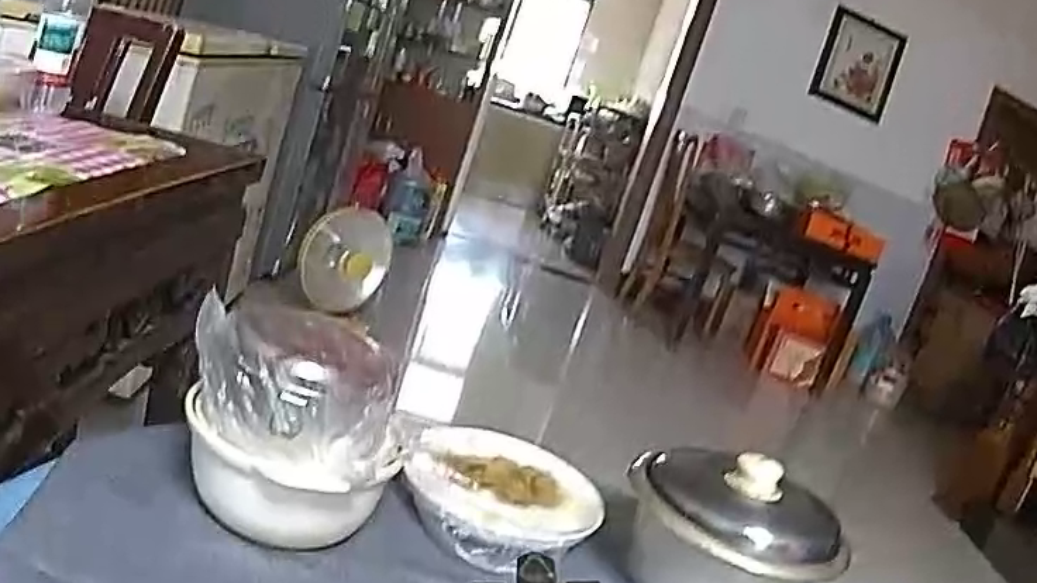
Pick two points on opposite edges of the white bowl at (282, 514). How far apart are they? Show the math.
Real size ≈ 15.0 cm
Edge pixels: (191, 450), (370, 513)
Size in the image = √((370 - 191)² + (513 - 450)²) = 190 px
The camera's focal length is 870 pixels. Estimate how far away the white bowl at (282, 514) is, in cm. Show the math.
Depth = focal length × real size / size in the image = 870 × 15.0 / 190 = 68.7 cm
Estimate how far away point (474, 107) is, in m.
4.668
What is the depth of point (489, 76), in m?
4.691
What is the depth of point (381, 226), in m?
2.843
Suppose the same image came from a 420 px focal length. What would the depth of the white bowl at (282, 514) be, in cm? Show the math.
Depth = focal length × real size / size in the image = 420 × 15.0 / 190 = 33.2 cm
